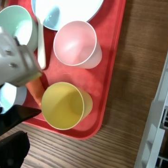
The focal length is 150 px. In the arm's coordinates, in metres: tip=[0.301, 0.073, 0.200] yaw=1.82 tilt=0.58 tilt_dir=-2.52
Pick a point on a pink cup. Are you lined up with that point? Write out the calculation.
Pink cup: at (75, 44)
Spot straight below the gripper: (123, 112)
Error right in the picture ≈ -0.088 m
Error up in the picture ≈ 0.132 m
Picture right, in the arm's axes = (cos(yaw), sin(yaw)) = (cos(1.82), sin(1.82)) = (-0.247, 0.969)
Picture up, in the arm's axes = (-sin(yaw), cos(yaw)) = (-0.969, -0.247)
Move = error right × picture right + error up × picture up = -0.088 × (-0.247, 0.969) + 0.132 × (-0.969, -0.247) = (-0.106, -0.118) m
Goal = tip + move = (0.301, 0.073) + (-0.106, -0.118) = (0.195, -0.045) m
Distance to move = √((-0.106)² + (-0.118)²) = 0.159 m
Lined up (within 0.02 m)? 0.159 ≥ 0.02, so no
